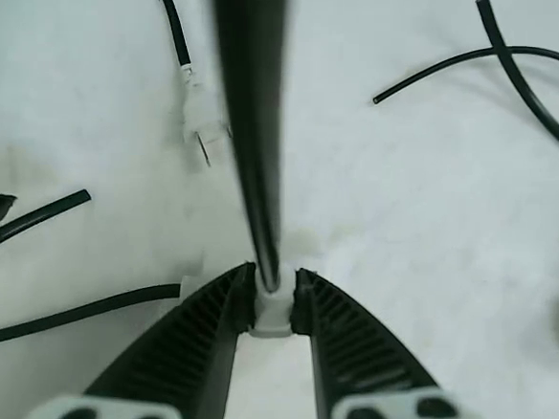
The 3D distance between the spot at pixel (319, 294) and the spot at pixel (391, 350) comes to 3.0 centimeters.
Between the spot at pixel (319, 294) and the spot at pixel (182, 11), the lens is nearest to the spot at pixel (319, 294).
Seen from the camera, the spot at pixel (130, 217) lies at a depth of 18.4 centimeters.
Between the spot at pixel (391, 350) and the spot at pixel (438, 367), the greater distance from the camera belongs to the spot at pixel (438, 367).
